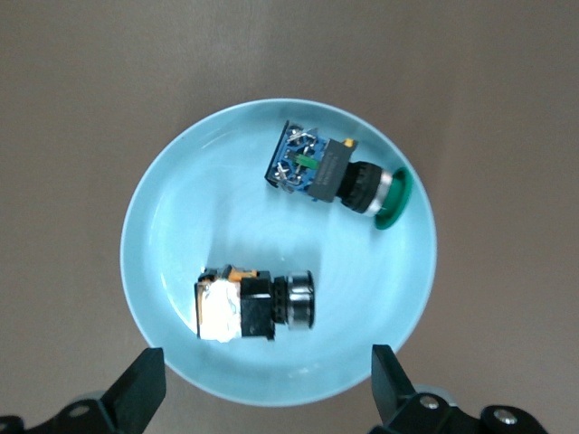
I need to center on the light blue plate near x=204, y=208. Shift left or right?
left

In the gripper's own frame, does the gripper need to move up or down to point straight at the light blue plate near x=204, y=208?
up

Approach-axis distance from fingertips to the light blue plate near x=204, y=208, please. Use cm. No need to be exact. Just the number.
5

